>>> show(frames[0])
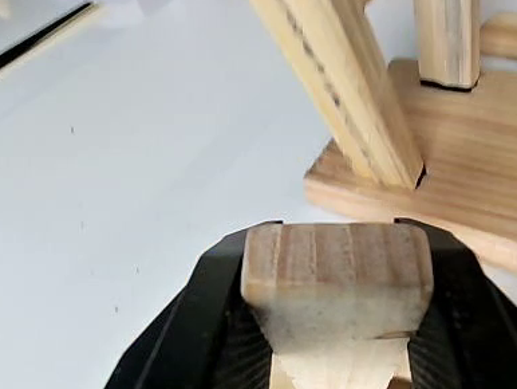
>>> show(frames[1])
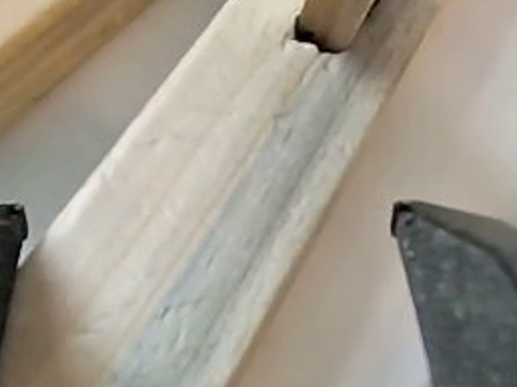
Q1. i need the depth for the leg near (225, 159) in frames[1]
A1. 10.2cm.

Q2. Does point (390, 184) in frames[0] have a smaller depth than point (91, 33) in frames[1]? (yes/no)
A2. No.

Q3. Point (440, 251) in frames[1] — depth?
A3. 8.5cm.

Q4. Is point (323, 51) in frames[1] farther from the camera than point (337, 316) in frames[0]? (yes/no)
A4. Yes.

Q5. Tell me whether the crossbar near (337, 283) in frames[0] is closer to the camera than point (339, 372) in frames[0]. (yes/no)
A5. Yes.

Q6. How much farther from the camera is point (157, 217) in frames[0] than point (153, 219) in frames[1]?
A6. 19.4cm.

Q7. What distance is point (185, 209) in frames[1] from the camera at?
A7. 9.8cm.

